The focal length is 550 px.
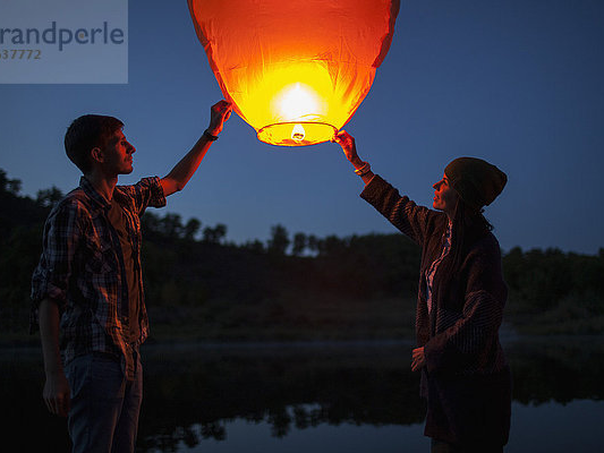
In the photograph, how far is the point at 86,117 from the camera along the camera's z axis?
1.39 meters

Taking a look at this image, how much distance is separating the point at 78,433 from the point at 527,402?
5406 millimetres

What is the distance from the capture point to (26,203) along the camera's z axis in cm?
1905

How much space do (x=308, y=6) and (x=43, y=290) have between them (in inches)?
36.0

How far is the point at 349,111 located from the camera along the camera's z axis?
5.17ft

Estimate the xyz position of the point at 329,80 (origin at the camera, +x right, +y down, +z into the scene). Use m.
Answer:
(0.07, -0.38, 1.45)

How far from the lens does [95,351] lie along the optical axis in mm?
1220

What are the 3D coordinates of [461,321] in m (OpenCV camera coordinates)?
(0.40, 0.24, 1.40)

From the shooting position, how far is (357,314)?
15.7 meters

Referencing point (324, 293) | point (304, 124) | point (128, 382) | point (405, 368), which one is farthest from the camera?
point (324, 293)

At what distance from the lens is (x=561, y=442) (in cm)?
421

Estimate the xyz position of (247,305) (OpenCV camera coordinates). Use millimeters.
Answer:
(-1578, 2287, 16080)

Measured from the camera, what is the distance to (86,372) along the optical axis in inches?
47.5

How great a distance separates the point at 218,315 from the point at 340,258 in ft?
21.9

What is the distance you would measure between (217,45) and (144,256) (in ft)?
47.2

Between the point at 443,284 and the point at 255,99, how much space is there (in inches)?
27.7

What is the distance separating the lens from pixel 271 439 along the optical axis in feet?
14.1

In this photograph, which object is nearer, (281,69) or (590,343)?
(281,69)

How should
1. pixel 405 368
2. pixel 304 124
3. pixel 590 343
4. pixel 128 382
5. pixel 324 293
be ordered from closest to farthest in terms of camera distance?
1. pixel 128 382
2. pixel 304 124
3. pixel 405 368
4. pixel 590 343
5. pixel 324 293

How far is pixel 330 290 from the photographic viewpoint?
18.6 meters

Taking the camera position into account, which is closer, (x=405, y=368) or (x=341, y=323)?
(x=405, y=368)

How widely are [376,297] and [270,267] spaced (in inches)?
193

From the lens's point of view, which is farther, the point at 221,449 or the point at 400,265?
the point at 400,265
